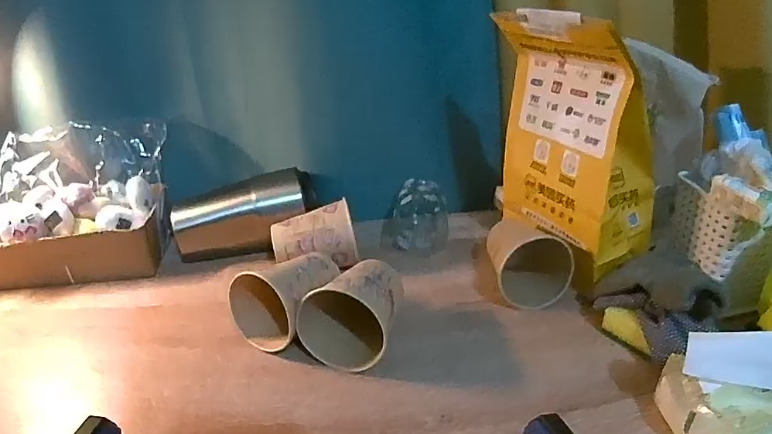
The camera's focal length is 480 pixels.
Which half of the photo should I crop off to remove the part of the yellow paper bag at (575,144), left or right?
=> right
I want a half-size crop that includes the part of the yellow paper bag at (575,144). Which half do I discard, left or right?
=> left
